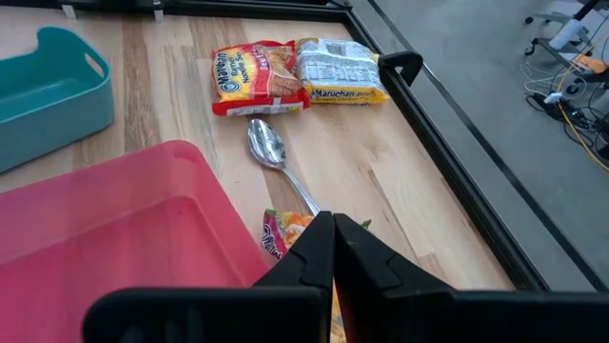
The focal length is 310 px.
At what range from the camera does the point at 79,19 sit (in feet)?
1.333

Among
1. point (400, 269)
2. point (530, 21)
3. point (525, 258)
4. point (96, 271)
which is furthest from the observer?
point (530, 21)

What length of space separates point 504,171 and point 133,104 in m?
2.065

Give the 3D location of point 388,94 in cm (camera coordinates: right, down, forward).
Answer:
(12.7, -12.0, 47.1)

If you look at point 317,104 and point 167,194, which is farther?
point 317,104

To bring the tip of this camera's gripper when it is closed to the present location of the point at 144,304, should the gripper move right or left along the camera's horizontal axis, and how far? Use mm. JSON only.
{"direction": "left", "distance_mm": 28}

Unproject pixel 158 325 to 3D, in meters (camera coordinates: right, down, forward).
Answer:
(-0.017, 0.017, 0.035)

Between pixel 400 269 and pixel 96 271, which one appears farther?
pixel 96 271

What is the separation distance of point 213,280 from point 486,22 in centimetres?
378.8

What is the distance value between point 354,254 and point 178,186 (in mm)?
251

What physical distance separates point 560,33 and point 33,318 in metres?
3.766

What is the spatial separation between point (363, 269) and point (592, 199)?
253.1 centimetres

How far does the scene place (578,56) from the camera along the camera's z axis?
99.94 inches

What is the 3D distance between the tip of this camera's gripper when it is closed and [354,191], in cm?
24.4

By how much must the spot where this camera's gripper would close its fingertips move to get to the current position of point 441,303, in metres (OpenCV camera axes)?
(0.006, -0.003, -0.071)

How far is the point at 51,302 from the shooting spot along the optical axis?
0.224 meters

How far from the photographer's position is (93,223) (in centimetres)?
26.1

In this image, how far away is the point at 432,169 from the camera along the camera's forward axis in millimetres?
399

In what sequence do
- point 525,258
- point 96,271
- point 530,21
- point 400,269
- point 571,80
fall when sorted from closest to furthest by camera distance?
point 400,269 → point 96,271 → point 525,258 → point 571,80 → point 530,21

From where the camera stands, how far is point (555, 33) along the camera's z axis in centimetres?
308.6

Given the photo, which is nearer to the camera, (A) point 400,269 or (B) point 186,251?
(A) point 400,269

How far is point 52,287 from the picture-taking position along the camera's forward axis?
0.230 meters

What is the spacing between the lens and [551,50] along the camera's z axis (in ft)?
9.020

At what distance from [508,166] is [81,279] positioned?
2.193 m

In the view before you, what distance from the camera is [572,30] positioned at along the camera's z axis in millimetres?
2687

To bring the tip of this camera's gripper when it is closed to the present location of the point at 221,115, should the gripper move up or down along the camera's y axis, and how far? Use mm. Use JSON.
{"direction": "up", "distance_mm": 82}

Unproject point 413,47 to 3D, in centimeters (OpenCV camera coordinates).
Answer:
(87.0, -101.5, 247.9)
